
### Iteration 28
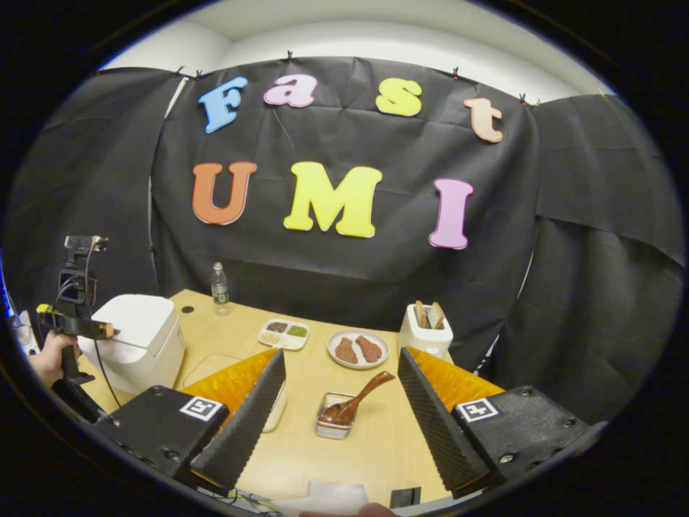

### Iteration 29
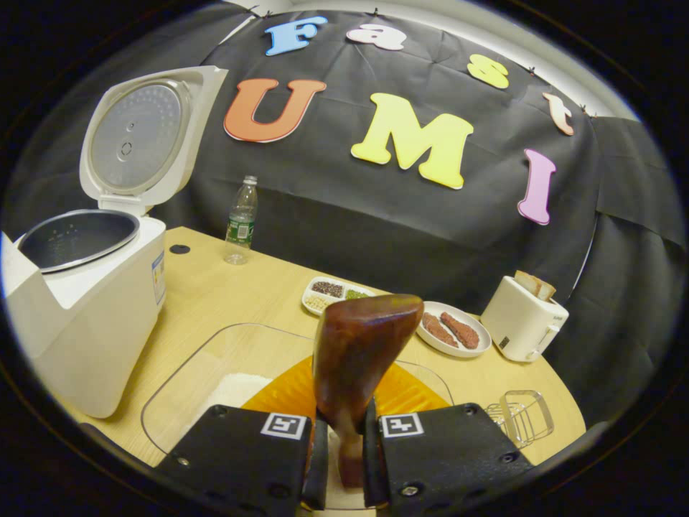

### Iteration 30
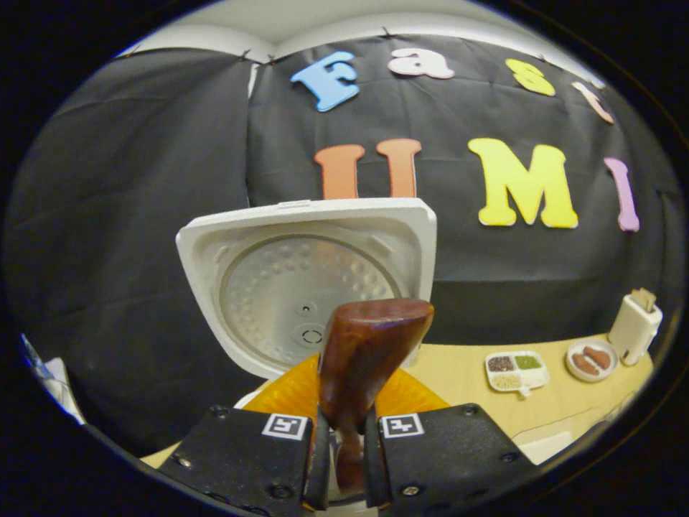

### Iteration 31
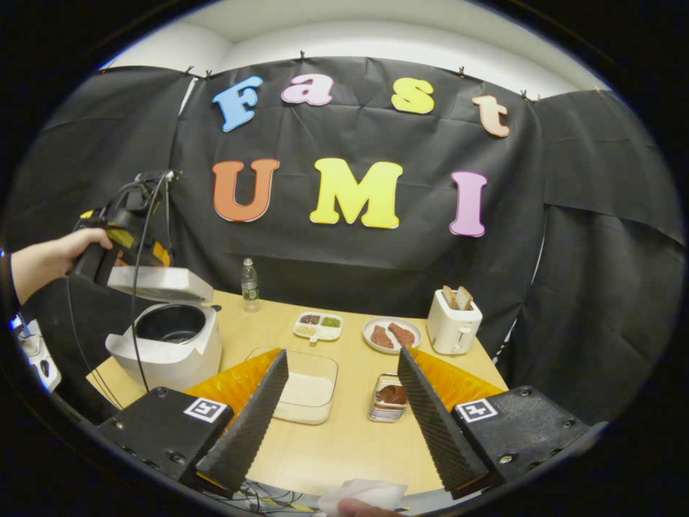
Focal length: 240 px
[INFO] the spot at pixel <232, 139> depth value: 81.8 centimetres
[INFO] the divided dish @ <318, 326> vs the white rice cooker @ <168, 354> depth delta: 46.6 centimetres
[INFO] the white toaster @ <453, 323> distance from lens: 59.1 centimetres
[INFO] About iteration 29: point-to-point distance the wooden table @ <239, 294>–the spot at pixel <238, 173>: 44.9 centimetres
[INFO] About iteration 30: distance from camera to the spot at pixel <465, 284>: 58.4 centimetres
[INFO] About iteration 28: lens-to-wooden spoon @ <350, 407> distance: 35.2 centimetres
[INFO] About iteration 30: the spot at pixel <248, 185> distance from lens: 74.2 centimetres
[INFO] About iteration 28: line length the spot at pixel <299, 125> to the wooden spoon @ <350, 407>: 105.8 centimetres
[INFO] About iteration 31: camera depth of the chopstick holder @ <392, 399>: 36.8 centimetres
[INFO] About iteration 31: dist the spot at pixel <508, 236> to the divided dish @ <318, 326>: 90.6 centimetres
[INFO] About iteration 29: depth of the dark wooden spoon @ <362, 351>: 5.9 centimetres
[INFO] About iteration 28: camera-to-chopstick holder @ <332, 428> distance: 33.2 centimetres
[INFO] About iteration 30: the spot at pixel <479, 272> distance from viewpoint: 57.0 centimetres
